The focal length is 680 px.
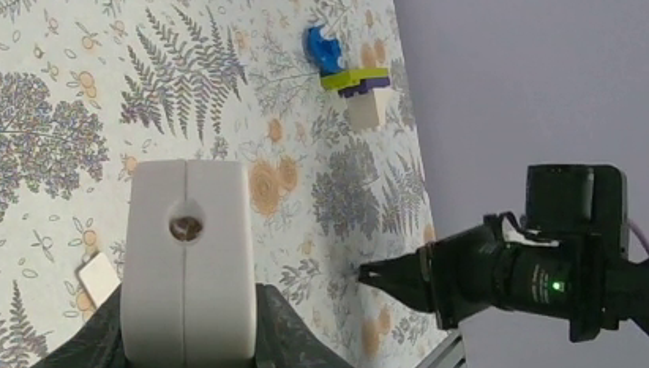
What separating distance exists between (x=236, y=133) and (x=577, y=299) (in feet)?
0.939

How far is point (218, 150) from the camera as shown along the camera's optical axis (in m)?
0.507

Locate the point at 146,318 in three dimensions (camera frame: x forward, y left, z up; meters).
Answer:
(0.097, 0.026, -0.020)

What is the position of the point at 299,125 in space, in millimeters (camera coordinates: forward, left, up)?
(621, 25, 52)

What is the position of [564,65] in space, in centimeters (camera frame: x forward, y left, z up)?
(82.7, -26.6, 13.3)

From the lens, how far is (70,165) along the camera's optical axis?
37.6 cm

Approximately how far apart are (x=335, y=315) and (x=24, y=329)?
345 millimetres

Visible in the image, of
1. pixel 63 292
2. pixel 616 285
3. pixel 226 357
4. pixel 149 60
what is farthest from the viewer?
pixel 616 285

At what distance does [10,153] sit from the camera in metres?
0.340

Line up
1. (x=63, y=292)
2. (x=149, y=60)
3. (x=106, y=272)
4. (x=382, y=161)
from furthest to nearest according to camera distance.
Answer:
(x=382, y=161) → (x=149, y=60) → (x=106, y=272) → (x=63, y=292)

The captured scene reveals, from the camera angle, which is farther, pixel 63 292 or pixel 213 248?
pixel 63 292

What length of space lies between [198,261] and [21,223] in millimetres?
276

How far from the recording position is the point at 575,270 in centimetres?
54.0

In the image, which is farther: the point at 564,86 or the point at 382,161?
the point at 564,86

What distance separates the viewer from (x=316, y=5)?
0.685m

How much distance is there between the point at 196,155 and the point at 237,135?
2.29 inches

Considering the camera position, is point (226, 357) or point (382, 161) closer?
point (226, 357)

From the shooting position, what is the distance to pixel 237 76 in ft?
1.786

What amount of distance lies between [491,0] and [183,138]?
1.686ft

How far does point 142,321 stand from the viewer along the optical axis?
9.7 cm

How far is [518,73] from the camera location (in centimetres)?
84.9

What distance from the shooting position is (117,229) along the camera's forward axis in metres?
0.401

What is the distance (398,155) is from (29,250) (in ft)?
1.768
